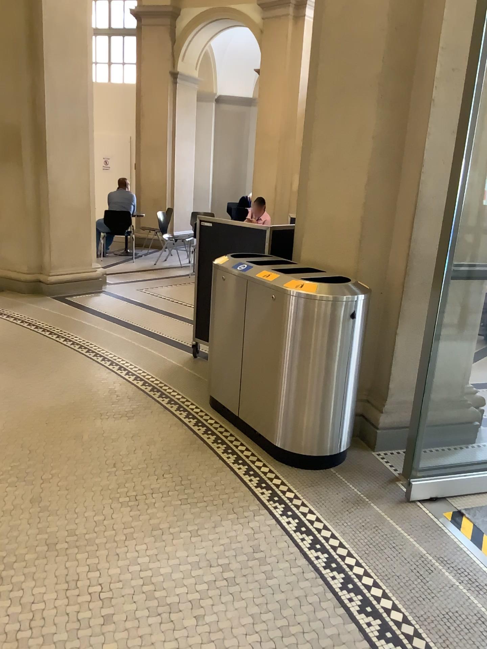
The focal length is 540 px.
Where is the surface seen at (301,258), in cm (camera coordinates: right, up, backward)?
(38, 42, -356)

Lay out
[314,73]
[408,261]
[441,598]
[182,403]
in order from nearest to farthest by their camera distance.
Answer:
[441,598] < [408,261] < [314,73] < [182,403]

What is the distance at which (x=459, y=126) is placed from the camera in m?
2.44

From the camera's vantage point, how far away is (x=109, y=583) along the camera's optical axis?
6.76ft

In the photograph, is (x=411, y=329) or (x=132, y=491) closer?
(x=132, y=491)

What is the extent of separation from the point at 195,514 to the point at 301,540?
0.50 m

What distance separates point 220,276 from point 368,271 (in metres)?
0.88

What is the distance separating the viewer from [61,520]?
240 cm

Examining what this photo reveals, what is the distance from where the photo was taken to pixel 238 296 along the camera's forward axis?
3.12 meters

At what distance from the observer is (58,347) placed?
460 centimetres

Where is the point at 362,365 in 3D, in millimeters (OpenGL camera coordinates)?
(737, -265, -3369)

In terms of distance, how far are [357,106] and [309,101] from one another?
0.37m

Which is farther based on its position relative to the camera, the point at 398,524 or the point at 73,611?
the point at 398,524

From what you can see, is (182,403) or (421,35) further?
(182,403)

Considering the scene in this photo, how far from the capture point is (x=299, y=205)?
356 centimetres

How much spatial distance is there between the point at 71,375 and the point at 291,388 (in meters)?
1.94

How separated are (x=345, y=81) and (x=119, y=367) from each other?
2.59m

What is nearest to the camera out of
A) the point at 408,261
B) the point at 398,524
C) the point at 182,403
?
the point at 398,524

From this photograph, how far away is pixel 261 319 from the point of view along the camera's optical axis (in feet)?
9.72

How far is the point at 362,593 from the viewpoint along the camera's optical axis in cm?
208

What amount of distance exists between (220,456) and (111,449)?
2.01 ft

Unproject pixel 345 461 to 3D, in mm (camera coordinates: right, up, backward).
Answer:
(563, -779, -3031)

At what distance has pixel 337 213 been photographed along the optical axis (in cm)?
329
